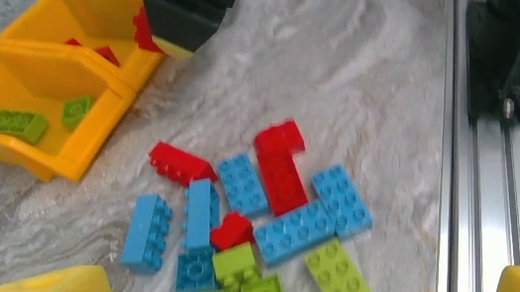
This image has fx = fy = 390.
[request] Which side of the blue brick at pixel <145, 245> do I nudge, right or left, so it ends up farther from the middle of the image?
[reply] Right
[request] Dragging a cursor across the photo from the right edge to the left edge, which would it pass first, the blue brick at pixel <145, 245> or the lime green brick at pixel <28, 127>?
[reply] The blue brick
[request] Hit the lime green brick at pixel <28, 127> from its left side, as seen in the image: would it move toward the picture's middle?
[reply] Yes
